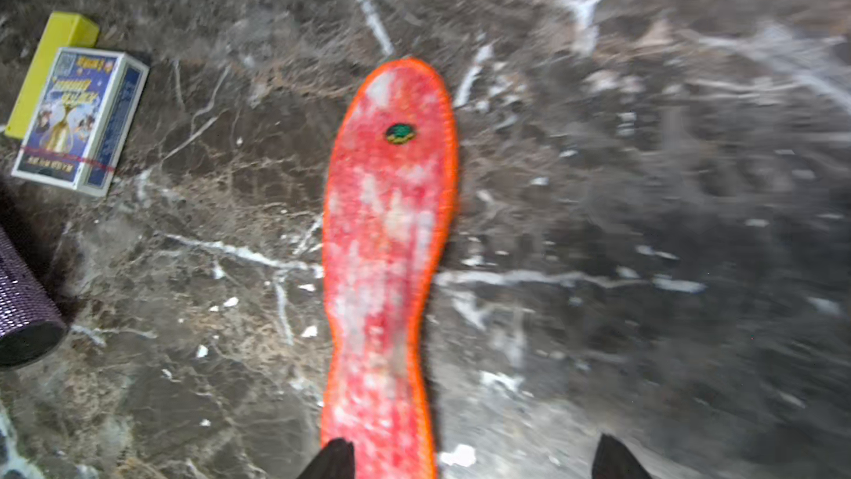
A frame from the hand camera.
To land the fingertips on the insole at (393, 166), translate the gripper 43 mm left, 22 mm up and 139 mm forward.
